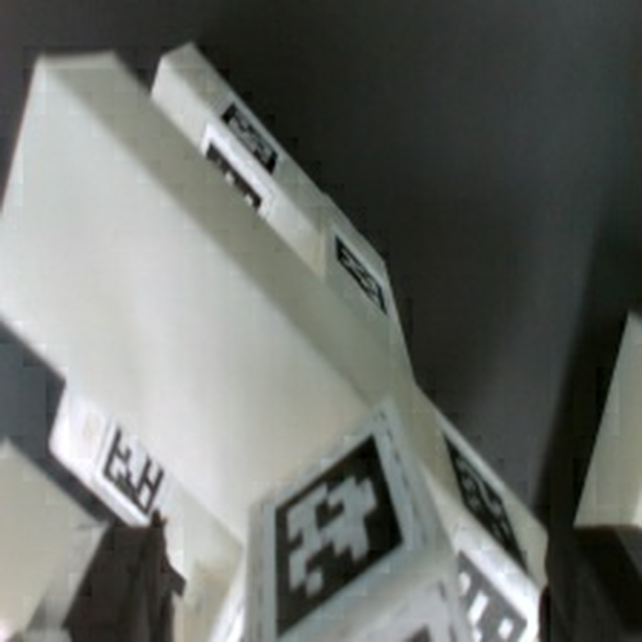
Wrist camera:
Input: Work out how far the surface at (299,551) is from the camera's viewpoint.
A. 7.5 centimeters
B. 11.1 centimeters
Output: A
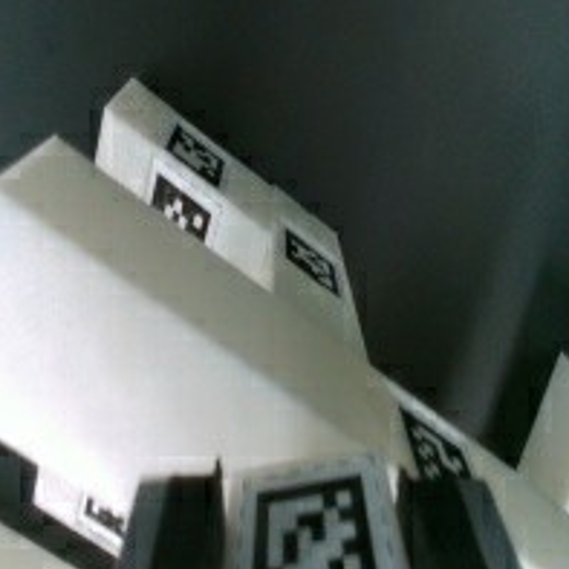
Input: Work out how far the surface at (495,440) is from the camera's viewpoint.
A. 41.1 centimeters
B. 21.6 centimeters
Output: B
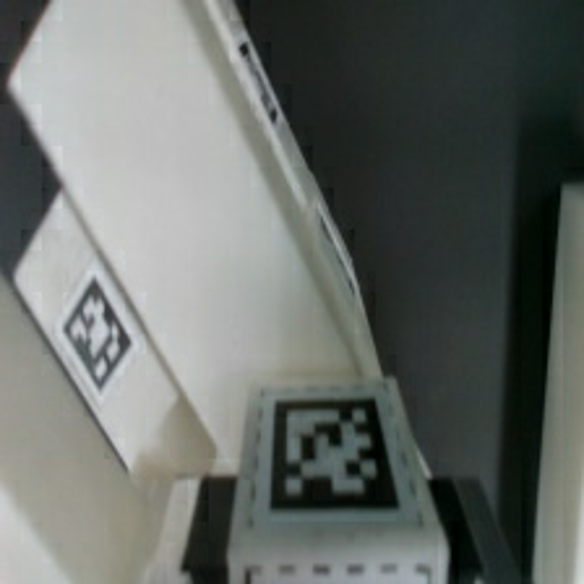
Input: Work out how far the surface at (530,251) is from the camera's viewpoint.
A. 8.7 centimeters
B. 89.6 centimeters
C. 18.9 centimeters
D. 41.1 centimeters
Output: C
